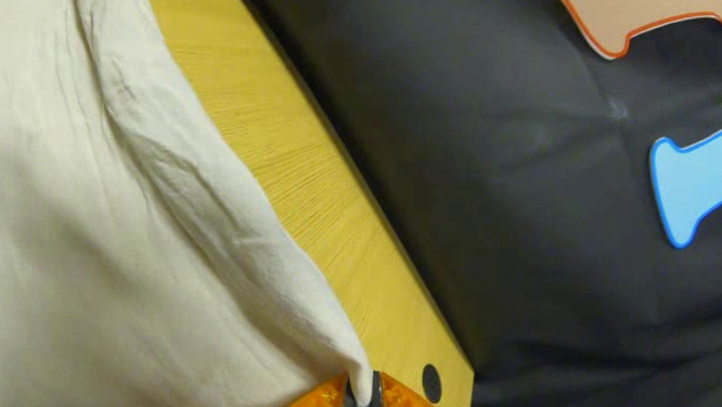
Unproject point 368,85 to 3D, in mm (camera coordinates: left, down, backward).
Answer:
(-8, -161, -397)

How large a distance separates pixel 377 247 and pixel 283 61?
30.0cm

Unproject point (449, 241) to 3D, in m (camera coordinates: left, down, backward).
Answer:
(-0.115, 0.055, -0.440)

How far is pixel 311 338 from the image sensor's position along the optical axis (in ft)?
0.436

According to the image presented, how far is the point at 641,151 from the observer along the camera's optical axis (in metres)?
0.332

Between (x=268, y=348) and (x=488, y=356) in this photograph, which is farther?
(x=488, y=356)

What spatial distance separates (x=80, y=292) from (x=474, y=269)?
0.437m

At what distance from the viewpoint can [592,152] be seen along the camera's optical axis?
0.349 m

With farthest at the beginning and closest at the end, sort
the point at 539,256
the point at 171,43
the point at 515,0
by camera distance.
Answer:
1. the point at 539,256
2. the point at 515,0
3. the point at 171,43

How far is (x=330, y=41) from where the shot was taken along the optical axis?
390 mm

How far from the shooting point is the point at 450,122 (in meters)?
0.383

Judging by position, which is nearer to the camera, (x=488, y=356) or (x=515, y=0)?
(x=515, y=0)

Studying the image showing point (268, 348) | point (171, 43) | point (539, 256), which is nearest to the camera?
point (268, 348)

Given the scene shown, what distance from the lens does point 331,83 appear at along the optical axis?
42.0cm

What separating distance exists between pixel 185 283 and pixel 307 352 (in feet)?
0.215

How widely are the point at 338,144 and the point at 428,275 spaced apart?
240mm

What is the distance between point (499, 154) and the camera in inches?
14.94

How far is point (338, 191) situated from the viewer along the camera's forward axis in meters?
0.387

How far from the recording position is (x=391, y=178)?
1.434ft

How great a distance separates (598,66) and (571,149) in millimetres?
125

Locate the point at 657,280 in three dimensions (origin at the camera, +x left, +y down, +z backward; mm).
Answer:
(-445, 118, -369)

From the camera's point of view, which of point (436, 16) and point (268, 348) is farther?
point (436, 16)

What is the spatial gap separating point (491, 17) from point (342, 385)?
412 mm
